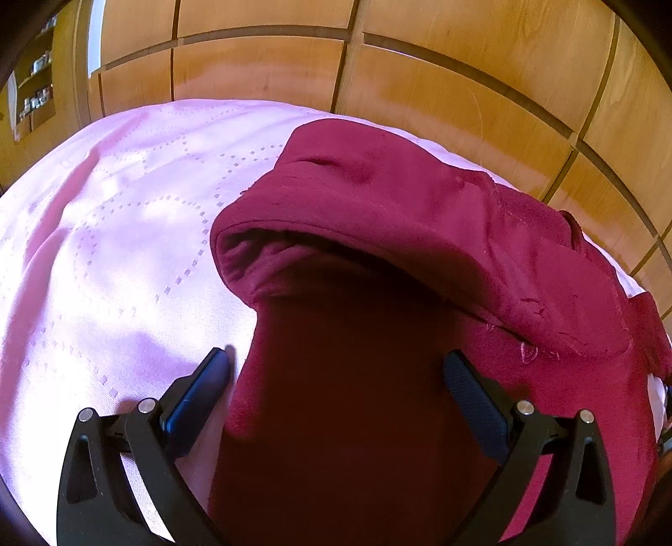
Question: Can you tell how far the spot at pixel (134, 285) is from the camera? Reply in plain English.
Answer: It's roughly 103 millimeters from the lens.

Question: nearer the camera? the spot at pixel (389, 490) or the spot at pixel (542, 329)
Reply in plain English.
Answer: The spot at pixel (389, 490) is nearer.

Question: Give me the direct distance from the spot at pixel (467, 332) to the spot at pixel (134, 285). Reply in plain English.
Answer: approx 173 millimeters

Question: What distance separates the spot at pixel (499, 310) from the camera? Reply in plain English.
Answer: It's 116 millimeters away.

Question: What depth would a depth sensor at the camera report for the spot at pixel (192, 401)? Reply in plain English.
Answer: 72 millimeters from the camera.

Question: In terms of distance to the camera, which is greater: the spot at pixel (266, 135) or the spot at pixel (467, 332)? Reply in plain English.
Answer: The spot at pixel (266, 135) is further.

